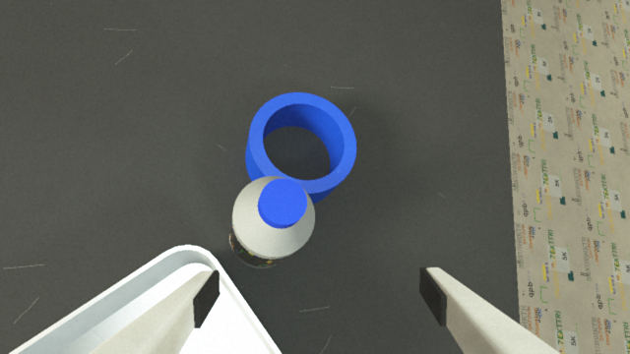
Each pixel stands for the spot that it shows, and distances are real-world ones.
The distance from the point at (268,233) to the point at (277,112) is 14.1 centimeters.
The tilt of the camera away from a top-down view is 23°.
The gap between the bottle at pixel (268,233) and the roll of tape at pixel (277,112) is 0.6 centimeters.
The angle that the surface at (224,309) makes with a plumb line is 90°.
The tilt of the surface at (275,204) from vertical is 90°.
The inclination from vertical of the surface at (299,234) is 33°.
